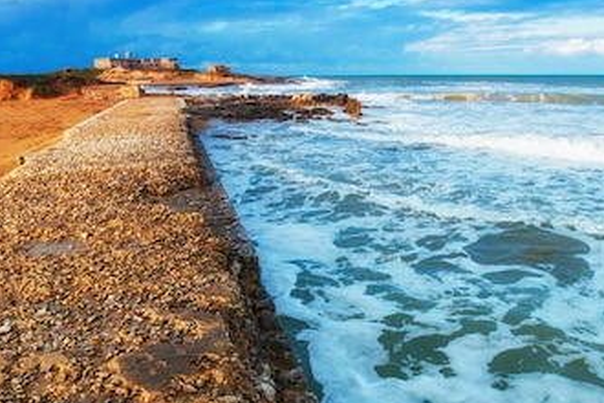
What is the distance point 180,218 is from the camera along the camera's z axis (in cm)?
628

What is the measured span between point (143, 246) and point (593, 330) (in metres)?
4.32

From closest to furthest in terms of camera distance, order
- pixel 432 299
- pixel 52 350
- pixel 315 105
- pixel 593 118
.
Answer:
1. pixel 52 350
2. pixel 432 299
3. pixel 593 118
4. pixel 315 105

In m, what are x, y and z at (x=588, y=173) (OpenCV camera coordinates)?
(6.63, -0.65, 13.28)

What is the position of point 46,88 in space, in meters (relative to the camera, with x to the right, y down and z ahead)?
(-17.07, -7.48, 39.95)

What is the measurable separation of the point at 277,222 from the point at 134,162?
2.68m

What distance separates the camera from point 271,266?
754 cm

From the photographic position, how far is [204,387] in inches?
121

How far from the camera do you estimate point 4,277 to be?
466 cm

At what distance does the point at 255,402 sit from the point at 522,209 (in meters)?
7.78

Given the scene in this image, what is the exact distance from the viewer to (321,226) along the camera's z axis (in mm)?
9361

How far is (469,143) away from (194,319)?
16050 millimetres

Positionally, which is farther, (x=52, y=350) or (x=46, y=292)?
(x=46, y=292)

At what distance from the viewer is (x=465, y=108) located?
3266 cm

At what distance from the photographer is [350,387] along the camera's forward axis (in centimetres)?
462

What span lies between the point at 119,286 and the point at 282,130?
64.3 ft

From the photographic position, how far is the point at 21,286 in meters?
4.45

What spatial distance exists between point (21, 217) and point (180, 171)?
2911mm

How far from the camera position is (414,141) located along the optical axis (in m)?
19.1

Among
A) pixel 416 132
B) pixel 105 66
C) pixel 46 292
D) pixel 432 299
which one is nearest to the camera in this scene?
pixel 46 292

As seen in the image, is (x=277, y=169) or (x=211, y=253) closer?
(x=211, y=253)

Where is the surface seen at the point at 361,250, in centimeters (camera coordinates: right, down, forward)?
(83, 68, 804)

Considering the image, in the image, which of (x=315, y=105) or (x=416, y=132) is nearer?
(x=416, y=132)
